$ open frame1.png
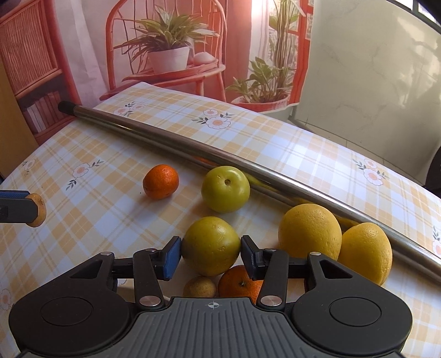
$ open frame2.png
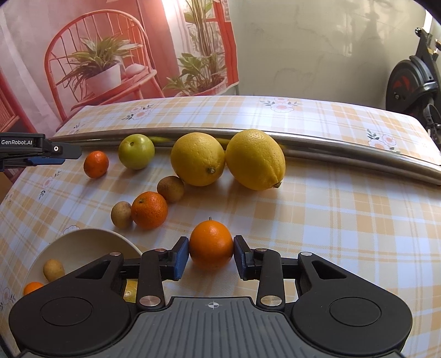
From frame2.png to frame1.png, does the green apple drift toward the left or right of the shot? Right
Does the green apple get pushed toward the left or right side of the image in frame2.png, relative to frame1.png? Left
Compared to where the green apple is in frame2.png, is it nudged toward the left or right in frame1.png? Right
